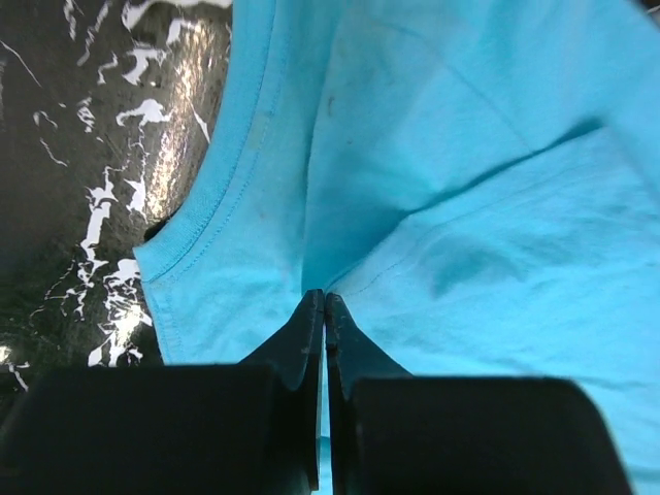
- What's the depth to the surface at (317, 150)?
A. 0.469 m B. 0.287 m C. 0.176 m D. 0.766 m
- C. 0.176 m
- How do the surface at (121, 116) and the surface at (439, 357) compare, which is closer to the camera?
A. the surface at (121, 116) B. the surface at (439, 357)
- A. the surface at (121, 116)
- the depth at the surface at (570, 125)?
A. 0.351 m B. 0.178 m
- B. 0.178 m
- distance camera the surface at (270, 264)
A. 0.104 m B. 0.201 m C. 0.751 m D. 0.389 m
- B. 0.201 m
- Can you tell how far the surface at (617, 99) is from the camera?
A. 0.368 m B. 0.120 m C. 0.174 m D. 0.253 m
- C. 0.174 m
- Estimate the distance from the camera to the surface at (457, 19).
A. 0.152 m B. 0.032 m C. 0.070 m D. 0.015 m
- A. 0.152 m
